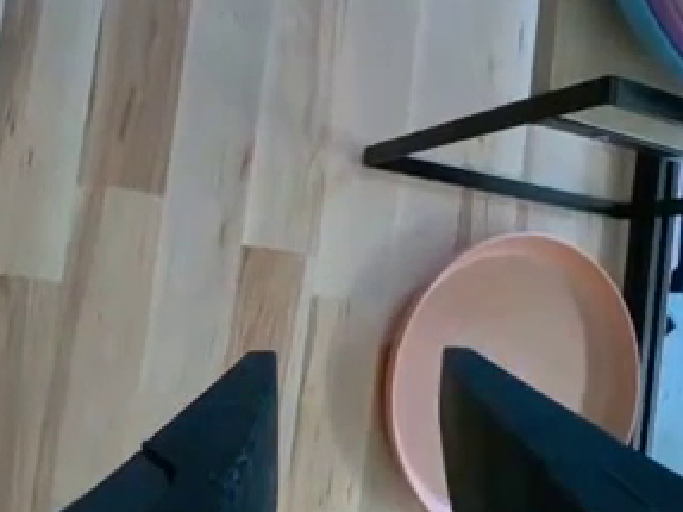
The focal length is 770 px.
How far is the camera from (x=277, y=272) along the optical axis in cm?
41.4

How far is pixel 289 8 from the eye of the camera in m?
0.417

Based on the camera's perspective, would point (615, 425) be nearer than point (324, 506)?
No

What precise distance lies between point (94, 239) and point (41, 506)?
0.129m

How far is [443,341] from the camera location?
0.466m

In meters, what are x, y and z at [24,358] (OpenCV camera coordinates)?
(-0.149, 0.048, 0.353)

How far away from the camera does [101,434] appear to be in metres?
0.370

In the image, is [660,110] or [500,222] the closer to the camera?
[660,110]

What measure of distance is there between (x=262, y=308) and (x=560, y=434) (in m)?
0.338

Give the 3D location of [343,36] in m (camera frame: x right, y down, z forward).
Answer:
(0.001, -0.123, 0.434)

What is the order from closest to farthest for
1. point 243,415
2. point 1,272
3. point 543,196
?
point 243,415
point 1,272
point 543,196

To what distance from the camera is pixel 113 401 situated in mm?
373

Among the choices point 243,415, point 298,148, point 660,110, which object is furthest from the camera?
point 298,148

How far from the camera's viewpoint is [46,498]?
0.358 meters

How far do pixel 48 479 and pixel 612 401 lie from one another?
0.355 meters

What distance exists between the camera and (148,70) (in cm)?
38.1

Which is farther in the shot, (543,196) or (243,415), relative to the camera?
(543,196)

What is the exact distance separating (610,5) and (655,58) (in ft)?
0.091

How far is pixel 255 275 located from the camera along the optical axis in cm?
40.9

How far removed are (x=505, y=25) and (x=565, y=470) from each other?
45.4 centimetres

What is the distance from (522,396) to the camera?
9.0 centimetres

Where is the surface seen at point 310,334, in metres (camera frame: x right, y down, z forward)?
(-0.018, 0.043, 0.424)

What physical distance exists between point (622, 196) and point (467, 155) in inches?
5.12
